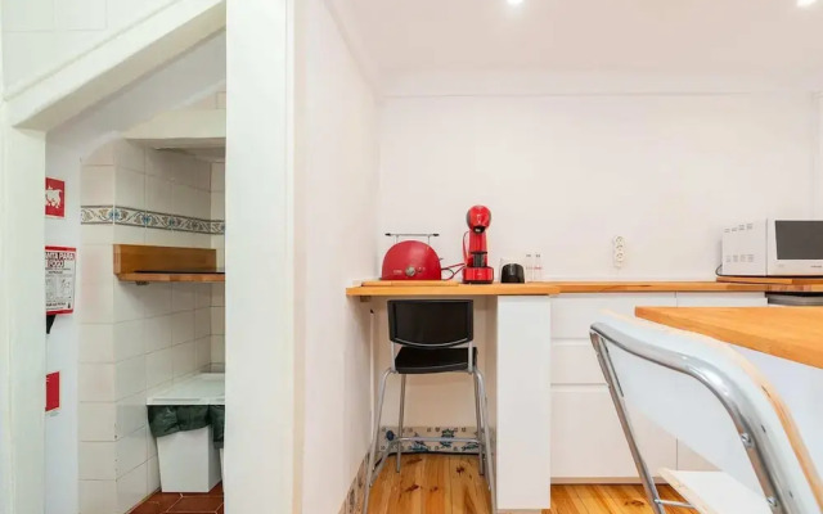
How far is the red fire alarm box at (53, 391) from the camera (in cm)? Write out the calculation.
Opposite edges: (52, 371), (52, 411)
Physical size ≈ 14.7 cm
Size in pixels = 411 - 371 = 40 px
Focal length ≈ 420 px
Depth = focal length * physical size / size in pixels = 420 * 14.7 / 40 = 154.3 cm
